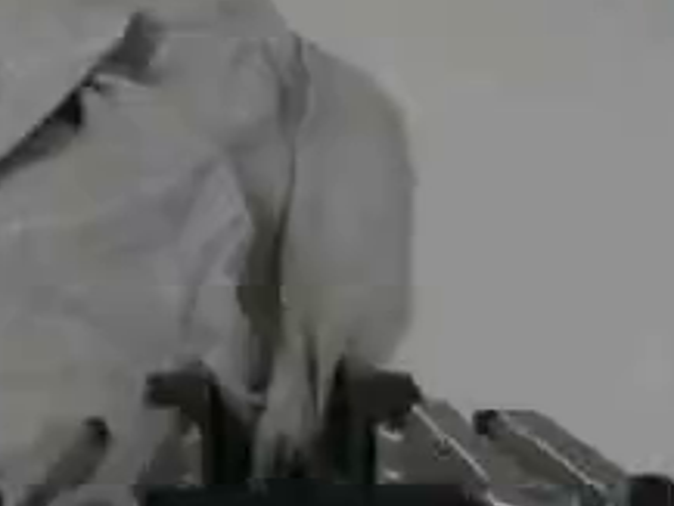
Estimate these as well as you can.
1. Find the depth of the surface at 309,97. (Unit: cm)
36.8cm
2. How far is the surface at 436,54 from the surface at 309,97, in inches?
3.1in
